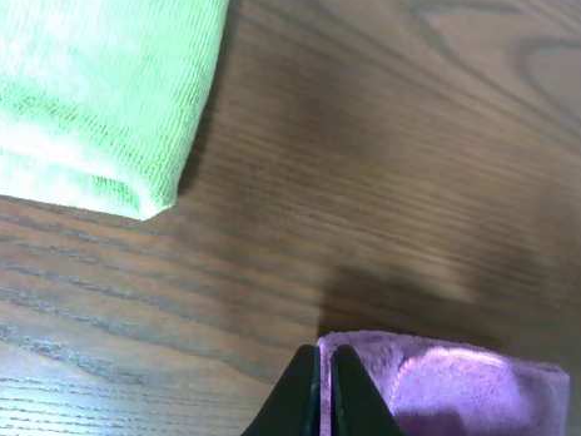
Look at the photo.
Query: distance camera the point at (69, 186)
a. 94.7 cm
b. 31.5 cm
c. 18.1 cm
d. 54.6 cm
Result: c
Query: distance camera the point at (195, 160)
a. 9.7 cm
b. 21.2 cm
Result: b
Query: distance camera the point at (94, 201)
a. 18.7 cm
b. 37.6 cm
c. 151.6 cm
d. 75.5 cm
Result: a
